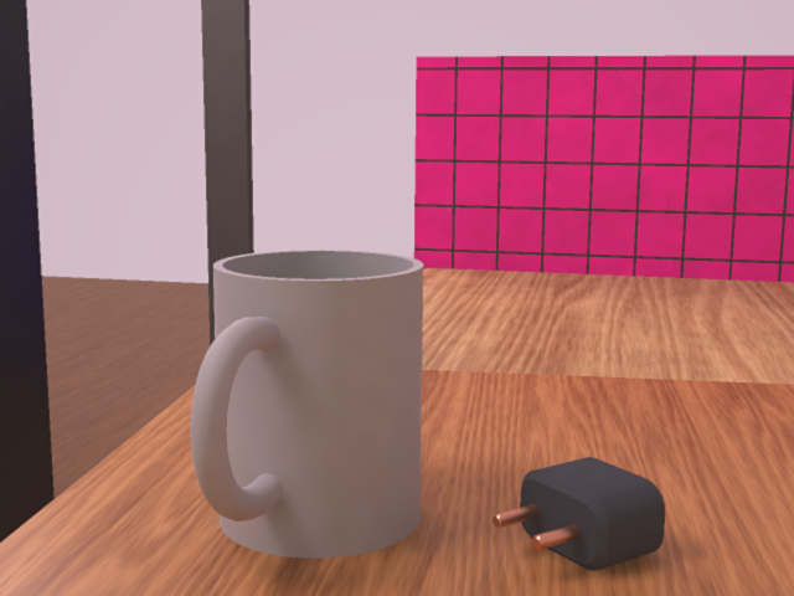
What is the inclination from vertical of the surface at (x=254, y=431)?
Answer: 0°
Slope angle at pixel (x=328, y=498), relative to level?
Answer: 90°
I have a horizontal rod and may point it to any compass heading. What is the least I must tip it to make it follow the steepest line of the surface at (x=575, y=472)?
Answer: 0°
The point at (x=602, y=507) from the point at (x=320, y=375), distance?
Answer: 4 inches
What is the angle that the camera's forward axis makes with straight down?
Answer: 80°
